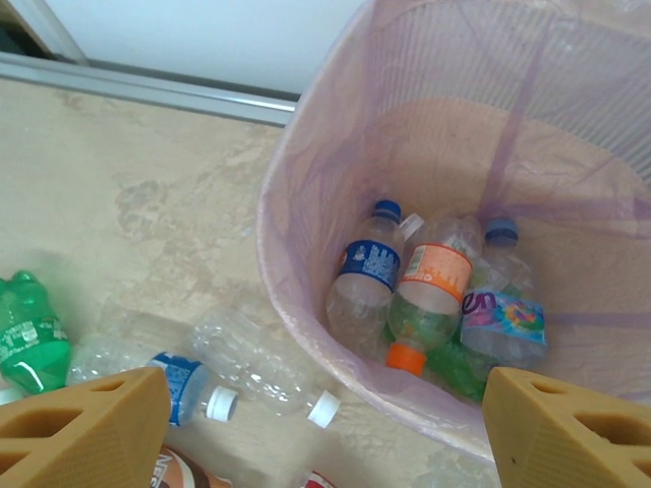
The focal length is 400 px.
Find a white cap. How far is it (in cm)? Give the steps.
Position in the image: (327, 407)
Opposite edges: (316, 423), (334, 396)
Size in pixels = sqrt((334 - 316)^2 + (423 - 396)^2) = 32 px
True size ≈ 3.0 cm
Depth = focal length * true size / size in pixels = 400 * 3.0 / 32 = 37.5 cm
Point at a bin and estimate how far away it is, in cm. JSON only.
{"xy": [486, 109], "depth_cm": 29.6}
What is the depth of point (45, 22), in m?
0.61
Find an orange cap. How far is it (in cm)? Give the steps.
Position in the image: (405, 358)
Opposite edges: (389, 353), (423, 364)
Size in pixels = sqrt((423 - 389)^2 + (364 - 353)^2) = 36 px
True size ≈ 3.2 cm
Depth = focal length * true size / size in pixels = 400 * 3.2 / 36 = 35.6 cm
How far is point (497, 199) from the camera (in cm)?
40.3
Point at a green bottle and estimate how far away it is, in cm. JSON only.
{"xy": [35, 346], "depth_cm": 39.6}
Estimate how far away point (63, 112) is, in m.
0.56
